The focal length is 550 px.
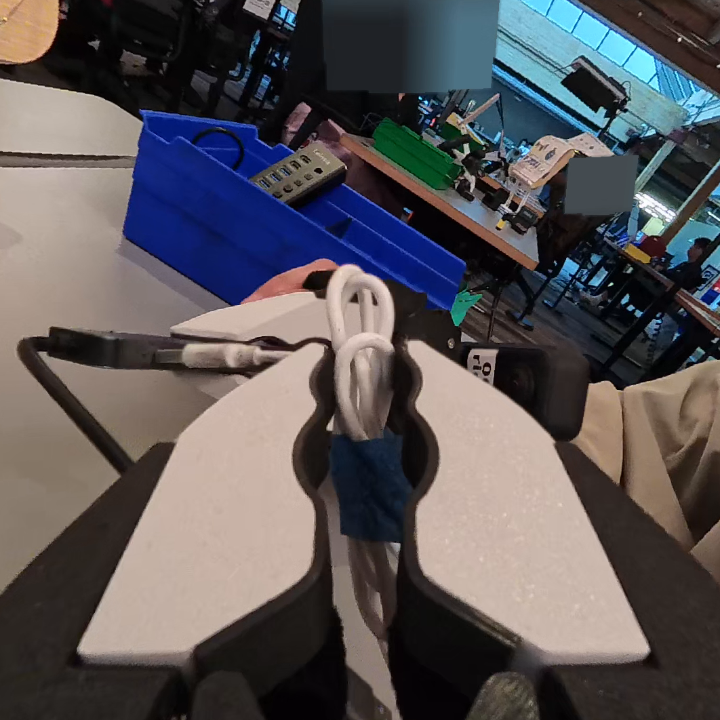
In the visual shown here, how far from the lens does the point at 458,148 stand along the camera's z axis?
8.788 feet

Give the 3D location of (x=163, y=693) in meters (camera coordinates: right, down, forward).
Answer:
(-0.021, 0.036, 0.057)

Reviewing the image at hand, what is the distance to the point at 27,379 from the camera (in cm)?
29.1

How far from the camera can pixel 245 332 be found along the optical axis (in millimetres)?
229

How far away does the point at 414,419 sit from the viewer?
9.9cm

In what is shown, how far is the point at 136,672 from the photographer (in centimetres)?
5.9

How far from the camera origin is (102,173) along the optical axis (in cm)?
56.9

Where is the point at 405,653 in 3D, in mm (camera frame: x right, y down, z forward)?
(21, 133, 237)

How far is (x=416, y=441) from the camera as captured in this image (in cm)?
9.9

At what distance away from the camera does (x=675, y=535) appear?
0.411 m

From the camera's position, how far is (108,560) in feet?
0.237
